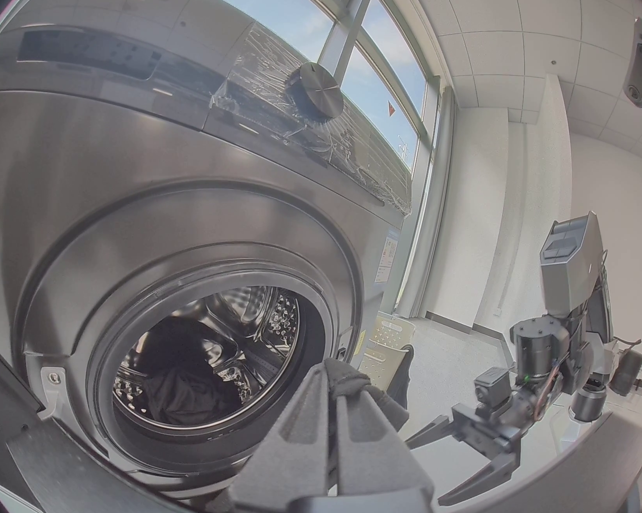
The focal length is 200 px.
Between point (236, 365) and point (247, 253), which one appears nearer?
point (247, 253)

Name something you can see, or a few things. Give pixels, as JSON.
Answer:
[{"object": "cloth", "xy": [346, 382]}]

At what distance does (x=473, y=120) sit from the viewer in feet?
5.658

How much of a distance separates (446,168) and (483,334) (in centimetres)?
197.6

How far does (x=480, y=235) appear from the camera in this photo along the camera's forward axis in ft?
5.831

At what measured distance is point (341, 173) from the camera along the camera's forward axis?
21.3 cm

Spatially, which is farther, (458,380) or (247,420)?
(458,380)

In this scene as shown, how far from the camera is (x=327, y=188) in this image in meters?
0.207

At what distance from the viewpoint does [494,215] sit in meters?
1.685

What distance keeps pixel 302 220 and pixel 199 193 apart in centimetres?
10.4

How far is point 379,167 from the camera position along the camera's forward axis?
26.5 centimetres

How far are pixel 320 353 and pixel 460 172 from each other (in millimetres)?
2454

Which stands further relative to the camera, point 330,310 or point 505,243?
point 505,243

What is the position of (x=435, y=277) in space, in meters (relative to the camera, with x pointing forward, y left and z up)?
(2.068, -1.281, -0.241)

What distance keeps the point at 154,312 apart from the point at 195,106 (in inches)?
5.70

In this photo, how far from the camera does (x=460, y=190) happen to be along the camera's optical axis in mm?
1871

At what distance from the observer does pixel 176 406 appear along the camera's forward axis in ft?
0.948

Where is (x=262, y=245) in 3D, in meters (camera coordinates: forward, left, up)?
(0.185, 0.054, 0.010)
